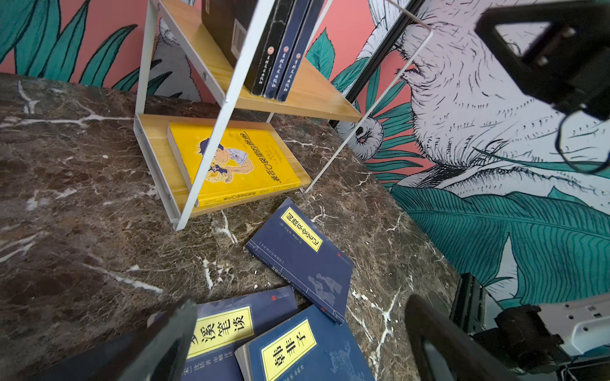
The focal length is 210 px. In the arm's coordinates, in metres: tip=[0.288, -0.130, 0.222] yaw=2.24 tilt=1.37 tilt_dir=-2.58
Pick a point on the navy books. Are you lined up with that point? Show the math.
Navy books: at (231, 323)
Going straight down, the gripper lands: below the image
Error right in the image ≈ 0.018 m
Error up in the image ≈ 0.056 m
Image right, in the arm's axes = (cos(yaw), sin(yaw)) = (cos(2.24), sin(2.24)) = (-0.620, 0.784)
Image up, in the arm's axes = (-sin(yaw), cos(yaw)) = (-0.784, -0.620)
Move = error right × image right + error up × image up = 0.018 × (-0.620, 0.784) + 0.056 × (-0.784, -0.620) = (-0.055, -0.021) m
New position = tip + move = (0.288, -0.130) + (-0.055, -0.021) = (0.233, -0.151) m
Distance to move = √((-0.055)² + (-0.021)²) = 0.059 m
Lined up (within 0.02 m)? 0.059 ≥ 0.02, so no
